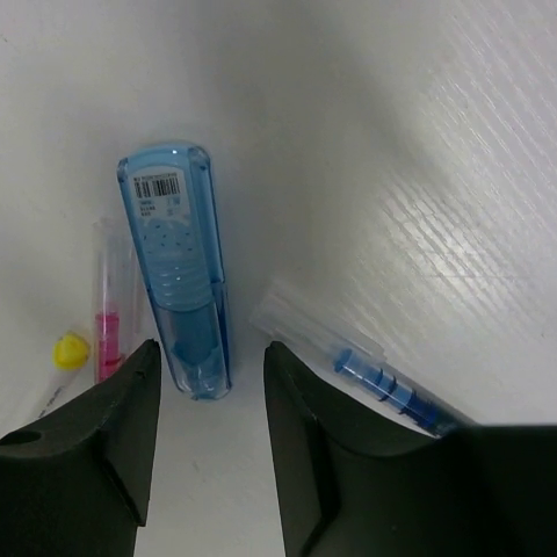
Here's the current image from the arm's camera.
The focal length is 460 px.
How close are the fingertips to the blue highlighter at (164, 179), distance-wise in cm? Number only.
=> 5.7
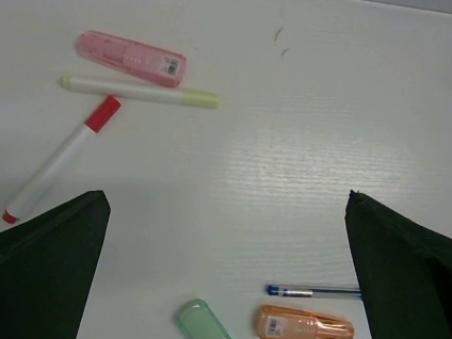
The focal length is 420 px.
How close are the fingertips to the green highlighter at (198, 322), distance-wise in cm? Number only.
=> 21.7
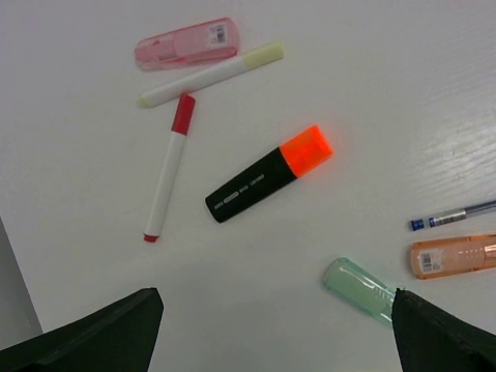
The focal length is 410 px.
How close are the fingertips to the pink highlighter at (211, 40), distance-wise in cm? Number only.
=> 23.6
